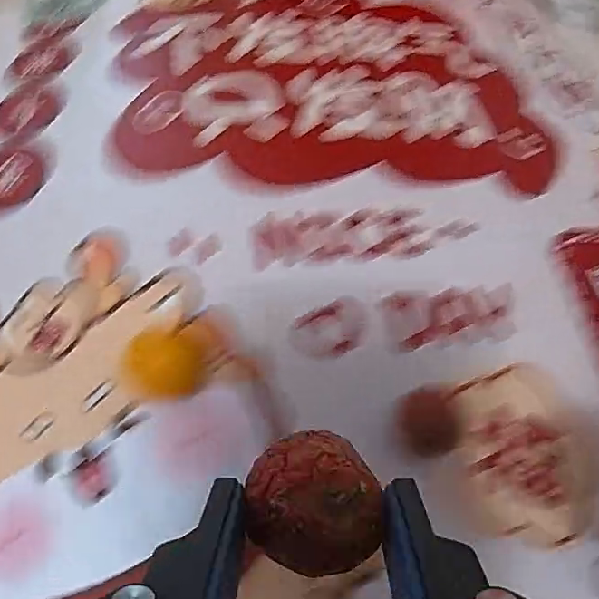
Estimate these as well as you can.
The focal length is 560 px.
is the small orange seen at (164, 365) over 1.7 cm wide
Reply YES or NO. YES
Measure the straight-line distance from the small orange seen at (164, 365) to the reddish-brown fruit seen at (310, 487). (in cm) Number only. 12.5
I'd like to know which is nearer the camera: the small orange seen at (164, 365) or the reddish-brown fruit seen at (310, 487). reddish-brown fruit
For a two-finger grasp, how wide is the reddish-brown fruit seen at (310, 487)? (in cm) Number only. 2.8
